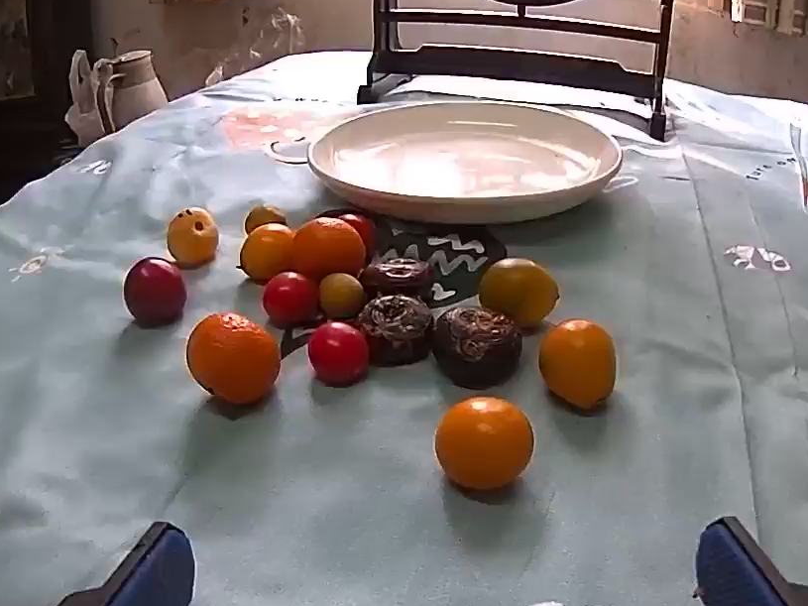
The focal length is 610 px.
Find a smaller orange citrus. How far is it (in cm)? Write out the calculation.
Location: (324, 243)
Edge pixels: (291, 254), (363, 240)
Size in the image = sqrt((363 - 291)^2 + (254 - 240)^2) = 73 px
Real size ≈ 4.3 cm
Distance from the camera = focal length * real size / size in the image = 610 * 4.3 / 73 = 35.9 cm
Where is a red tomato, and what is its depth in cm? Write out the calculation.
Location: (335, 351)
Edge pixels: (338, 321), (338, 385)
Size in the image = 385 - 321 = 64 px
Real size ≈ 3.1 cm
Distance from the camera = focal length * real size / size in the image = 610 * 3.1 / 64 = 29.5 cm
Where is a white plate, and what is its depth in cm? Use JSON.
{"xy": [434, 163], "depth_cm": 51.1}
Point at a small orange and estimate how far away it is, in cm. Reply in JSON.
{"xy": [231, 355], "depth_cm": 26.5}
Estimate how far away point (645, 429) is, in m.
0.266
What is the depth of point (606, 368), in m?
0.273
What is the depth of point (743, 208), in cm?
44.9
